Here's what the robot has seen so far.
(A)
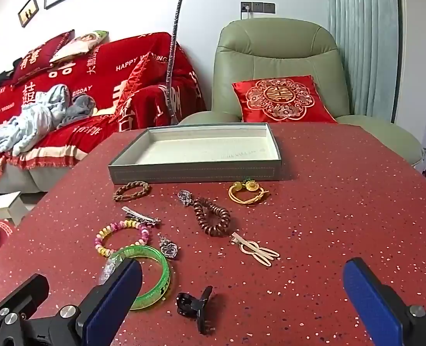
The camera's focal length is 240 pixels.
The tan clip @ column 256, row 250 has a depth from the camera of 24.2 centimetres.
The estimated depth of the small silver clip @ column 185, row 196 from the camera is 34.0 centimetres.
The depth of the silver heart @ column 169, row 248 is 25.1 centimetres.
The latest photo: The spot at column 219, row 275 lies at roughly 21.8 centimetres from the camera.
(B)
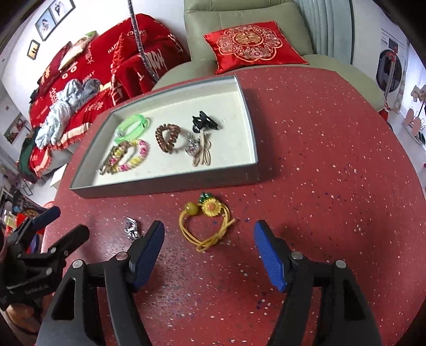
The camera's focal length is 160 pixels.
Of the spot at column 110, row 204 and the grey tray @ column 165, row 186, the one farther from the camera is the spot at column 110, row 204.
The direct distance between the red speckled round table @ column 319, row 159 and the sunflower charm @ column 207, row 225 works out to 15.5 centimetres.
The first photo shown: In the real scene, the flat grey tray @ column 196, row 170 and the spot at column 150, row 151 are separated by 18.7 centimetres, point to point.
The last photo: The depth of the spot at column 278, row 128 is 20.8 centimetres.
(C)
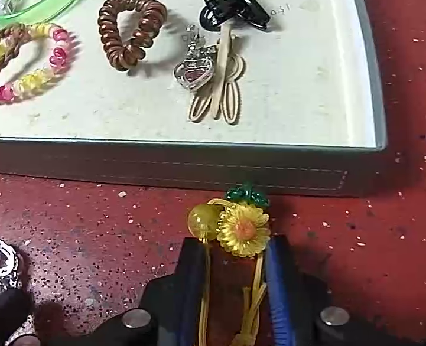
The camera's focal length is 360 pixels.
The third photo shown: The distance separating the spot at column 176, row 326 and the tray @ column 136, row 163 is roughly 6.8 centimetres.
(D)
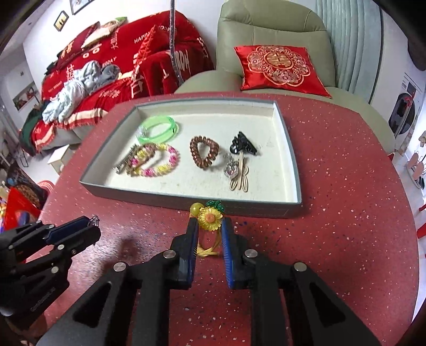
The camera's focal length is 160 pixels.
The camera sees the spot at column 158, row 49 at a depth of 67.8 centimetres.
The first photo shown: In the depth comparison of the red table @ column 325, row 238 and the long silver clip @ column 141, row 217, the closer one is the red table.
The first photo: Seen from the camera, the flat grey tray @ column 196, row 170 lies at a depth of 37.4 centimetres.
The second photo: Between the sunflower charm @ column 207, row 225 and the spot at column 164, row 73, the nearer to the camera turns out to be the sunflower charm @ column 207, row 225.
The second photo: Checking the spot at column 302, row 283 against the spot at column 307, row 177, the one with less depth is the spot at column 302, row 283.
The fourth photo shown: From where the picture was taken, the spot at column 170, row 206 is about 18.7 centimetres away.
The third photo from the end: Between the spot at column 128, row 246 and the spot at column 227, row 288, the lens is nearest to the spot at column 227, row 288.
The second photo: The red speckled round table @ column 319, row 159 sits 16.7 centimetres from the camera.
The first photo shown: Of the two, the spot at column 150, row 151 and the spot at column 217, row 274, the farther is the spot at column 150, row 151.
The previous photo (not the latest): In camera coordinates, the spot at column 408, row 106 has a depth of 15.4 centimetres.
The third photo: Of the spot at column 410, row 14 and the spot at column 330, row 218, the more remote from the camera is the spot at column 410, row 14.
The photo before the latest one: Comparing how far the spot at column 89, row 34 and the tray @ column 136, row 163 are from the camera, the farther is the spot at column 89, row 34.
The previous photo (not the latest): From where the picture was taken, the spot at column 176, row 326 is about 7.9 centimetres away.
